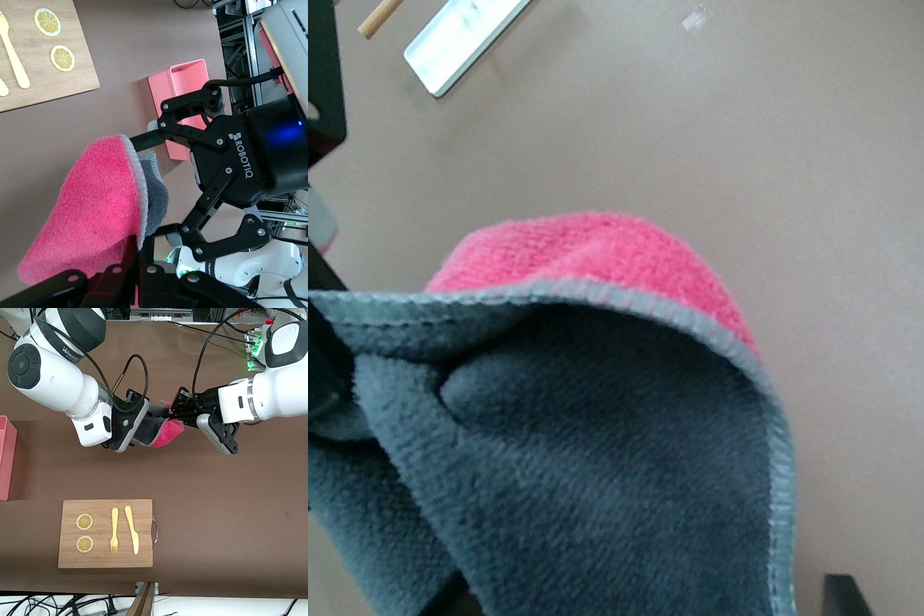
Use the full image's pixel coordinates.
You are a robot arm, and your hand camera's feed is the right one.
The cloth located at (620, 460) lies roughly 0.048 meters from the fingertips.
